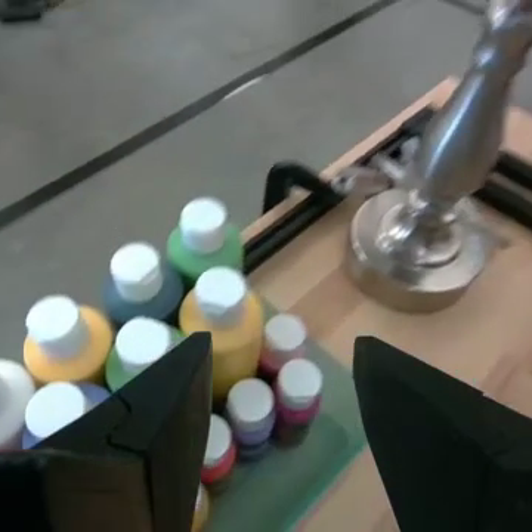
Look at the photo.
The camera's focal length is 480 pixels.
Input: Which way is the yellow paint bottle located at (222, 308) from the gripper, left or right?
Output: left
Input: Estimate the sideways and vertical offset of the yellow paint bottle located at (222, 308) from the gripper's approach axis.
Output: 2.1cm left; 5.3cm down
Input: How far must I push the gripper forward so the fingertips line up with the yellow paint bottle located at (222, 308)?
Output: approx. 14.3cm
